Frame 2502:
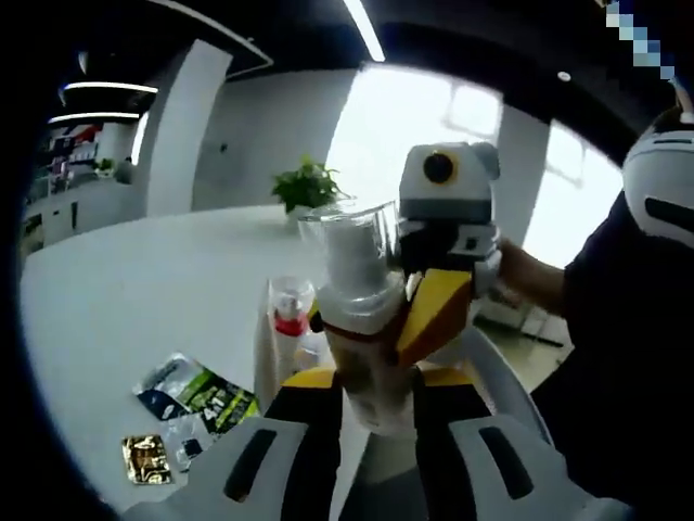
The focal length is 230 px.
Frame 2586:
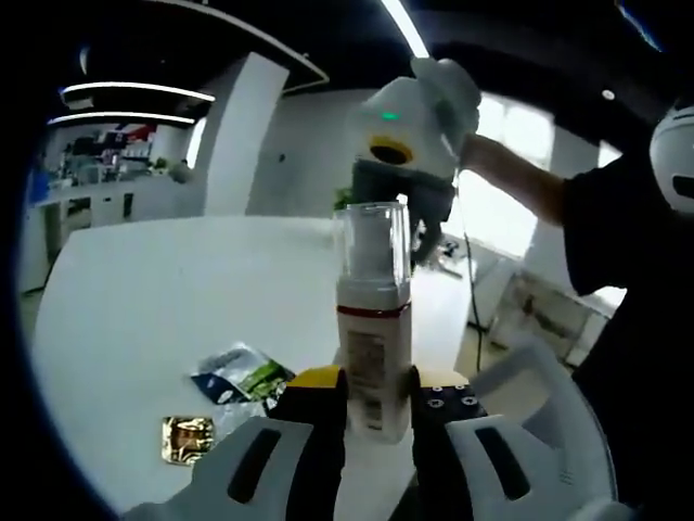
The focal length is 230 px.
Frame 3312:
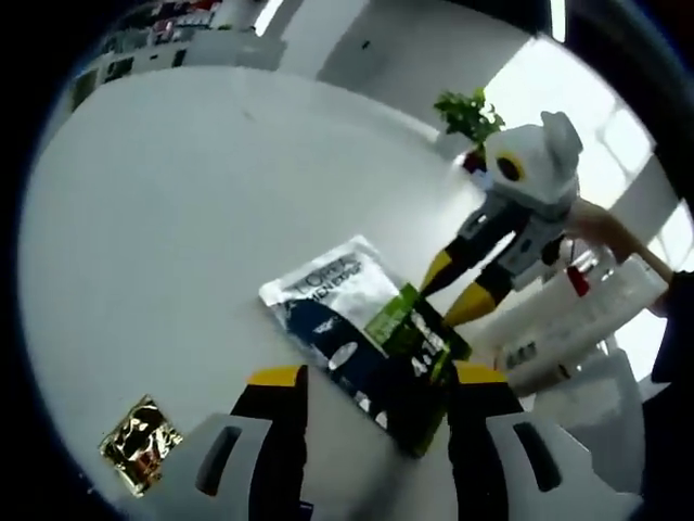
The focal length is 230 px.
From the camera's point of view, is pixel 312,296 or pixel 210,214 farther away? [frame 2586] Pixel 210,214.
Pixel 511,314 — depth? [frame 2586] Around 1957 millimeters.
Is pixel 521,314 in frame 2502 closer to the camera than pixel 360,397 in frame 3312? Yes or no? No.
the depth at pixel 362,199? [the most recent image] Around 266 millimeters.
